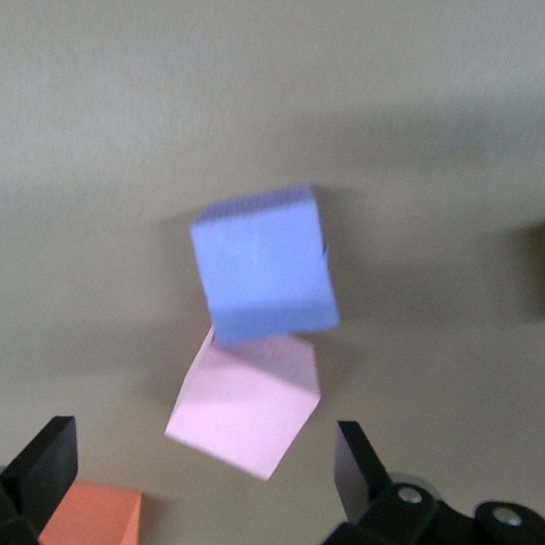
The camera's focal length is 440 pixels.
Q1. Relative to my gripper, is the pink cube at pixel column 244, row 403 on the left or the right? Answer in JSON.
A1. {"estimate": "right"}

Q2. How far must you still advance to be level with the pink cube at pixel column 244, row 403 (cm)? Answer in JSON.
A2. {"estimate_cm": 6.3}

